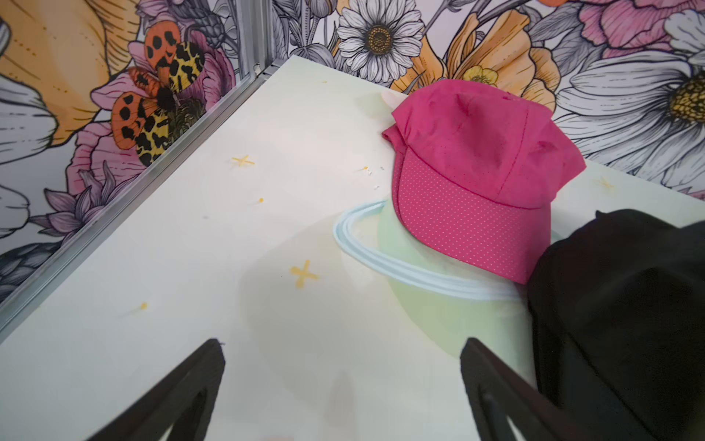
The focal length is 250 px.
(1) Looking at this photo, what's the depth of the spot at 523,326?
A. 214 millimeters B. 128 millimeters
Solution: A. 214 millimeters
(2) Looking at this photo, what's the depth of the spot at 487,63?
A. 358 millimeters B. 170 millimeters C. 81 millimeters D. 39 millimeters
Solution: A. 358 millimeters
(3) Looking at this photo, what's the depth of the spot at 456,294?
A. 315 millimeters B. 219 millimeters
Solution: B. 219 millimeters
(4) Looking at this photo, what's the depth of the spot at 54,107?
A. 732 millimeters B. 367 millimeters C. 184 millimeters D. 1459 millimeters
Solution: C. 184 millimeters
(5) Looking at this photo, what's the depth of the spot at 290,226?
A. 81 millimeters B. 227 millimeters C. 380 millimeters D. 135 millimeters
Solution: B. 227 millimeters
(6) Looking at this photo, what's the depth of the spot at 199,413?
A. 20 millimeters B. 32 millimeters C. 51 millimeters D. 82 millimeters
Solution: D. 82 millimeters
